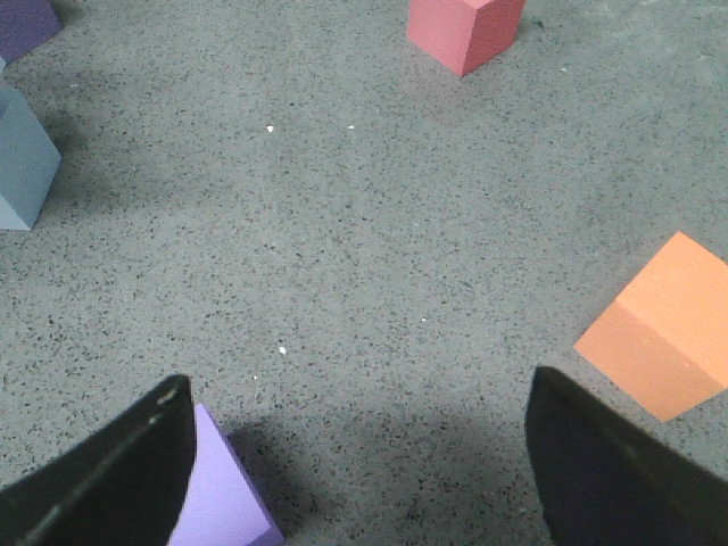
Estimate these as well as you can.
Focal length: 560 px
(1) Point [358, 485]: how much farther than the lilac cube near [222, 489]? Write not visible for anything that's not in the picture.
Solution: about 5.9cm
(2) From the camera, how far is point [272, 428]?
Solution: about 29.5cm
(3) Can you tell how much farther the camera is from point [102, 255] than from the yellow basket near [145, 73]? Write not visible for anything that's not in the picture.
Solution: not visible
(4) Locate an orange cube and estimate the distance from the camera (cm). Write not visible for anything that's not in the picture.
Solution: [660, 330], 26.4cm
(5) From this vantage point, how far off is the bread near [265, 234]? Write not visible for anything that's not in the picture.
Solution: not visible
